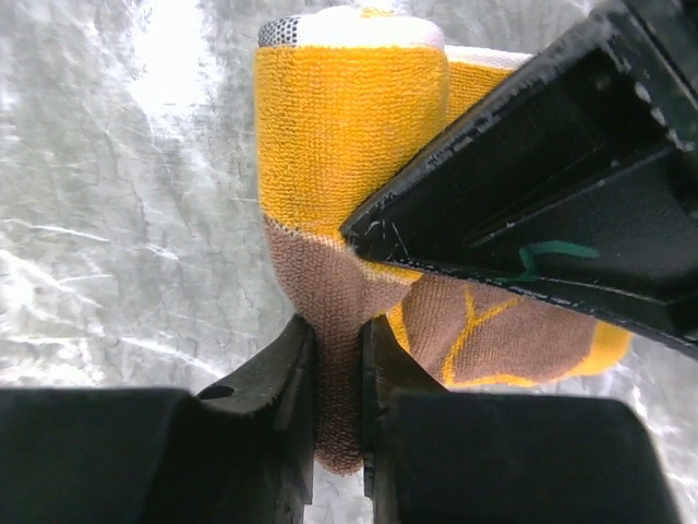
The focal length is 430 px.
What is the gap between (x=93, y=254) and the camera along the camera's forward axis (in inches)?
5.82

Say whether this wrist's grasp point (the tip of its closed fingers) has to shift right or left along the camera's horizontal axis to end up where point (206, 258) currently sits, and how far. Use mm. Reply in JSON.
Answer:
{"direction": "left", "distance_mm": 49}

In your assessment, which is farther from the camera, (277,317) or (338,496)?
(338,496)

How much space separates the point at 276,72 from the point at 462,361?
0.126 m

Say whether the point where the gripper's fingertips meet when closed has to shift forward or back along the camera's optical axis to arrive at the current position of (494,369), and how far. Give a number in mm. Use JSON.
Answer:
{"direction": "forward", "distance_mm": 29}

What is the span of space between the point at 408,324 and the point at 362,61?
9.3 centimetres

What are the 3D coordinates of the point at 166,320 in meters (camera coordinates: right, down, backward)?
(-0.071, 0.022, -0.158)

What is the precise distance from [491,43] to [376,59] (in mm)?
66

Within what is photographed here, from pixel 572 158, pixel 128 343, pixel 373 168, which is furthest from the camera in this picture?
pixel 128 343

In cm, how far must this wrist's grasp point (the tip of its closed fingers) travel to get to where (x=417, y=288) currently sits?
2.9

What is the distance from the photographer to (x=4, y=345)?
151 millimetres

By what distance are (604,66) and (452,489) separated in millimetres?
74

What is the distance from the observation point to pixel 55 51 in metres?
0.130

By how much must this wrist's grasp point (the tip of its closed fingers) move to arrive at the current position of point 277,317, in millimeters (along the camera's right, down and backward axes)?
(-25, 3, -15)

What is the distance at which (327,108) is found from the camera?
10.8 cm

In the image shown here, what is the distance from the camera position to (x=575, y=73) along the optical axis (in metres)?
0.074

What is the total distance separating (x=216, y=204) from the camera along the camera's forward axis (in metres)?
0.150

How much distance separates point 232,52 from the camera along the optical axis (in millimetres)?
138

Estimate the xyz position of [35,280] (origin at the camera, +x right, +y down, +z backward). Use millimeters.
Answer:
(-112, 7, -147)

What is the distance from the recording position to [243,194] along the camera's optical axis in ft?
0.493

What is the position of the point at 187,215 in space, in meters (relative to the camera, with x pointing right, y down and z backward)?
(-0.060, -0.015, -0.149)

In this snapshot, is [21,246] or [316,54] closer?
[316,54]

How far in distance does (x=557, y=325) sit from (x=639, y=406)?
0.247ft

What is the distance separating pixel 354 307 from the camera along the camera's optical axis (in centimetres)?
12.2

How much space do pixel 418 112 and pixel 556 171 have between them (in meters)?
0.042

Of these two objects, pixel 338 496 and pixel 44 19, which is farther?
pixel 338 496

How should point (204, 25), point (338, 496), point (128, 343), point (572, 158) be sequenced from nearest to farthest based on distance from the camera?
point (572, 158) → point (204, 25) → point (128, 343) → point (338, 496)
